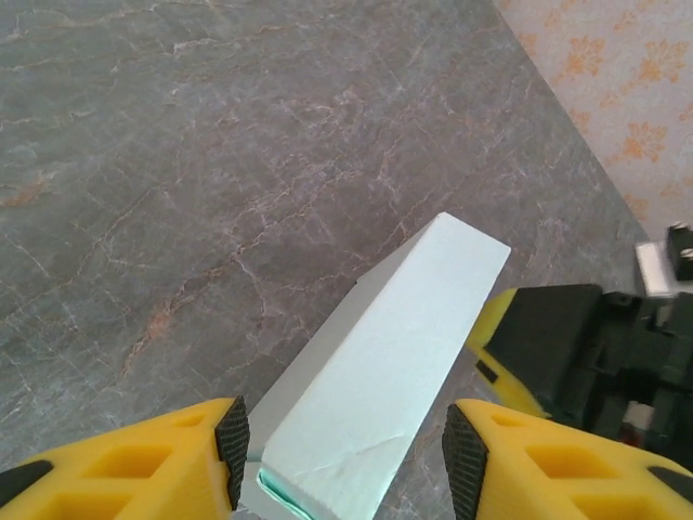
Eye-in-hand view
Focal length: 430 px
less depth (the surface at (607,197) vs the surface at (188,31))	surface at (188,31)
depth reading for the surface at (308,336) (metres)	0.27
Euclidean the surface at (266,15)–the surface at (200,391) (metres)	0.32
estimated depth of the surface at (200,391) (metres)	0.23
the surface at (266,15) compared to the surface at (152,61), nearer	surface at (152,61)
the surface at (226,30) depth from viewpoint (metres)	0.34
